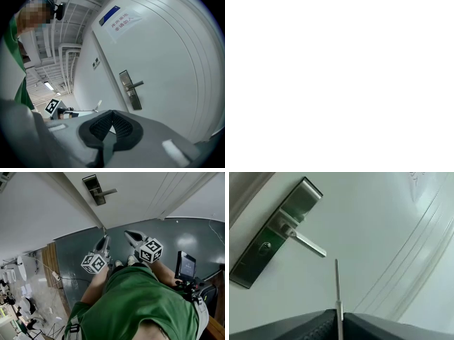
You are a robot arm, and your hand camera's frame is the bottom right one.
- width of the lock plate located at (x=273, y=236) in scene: 0.067 m.
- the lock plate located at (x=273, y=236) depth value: 0.337 m.
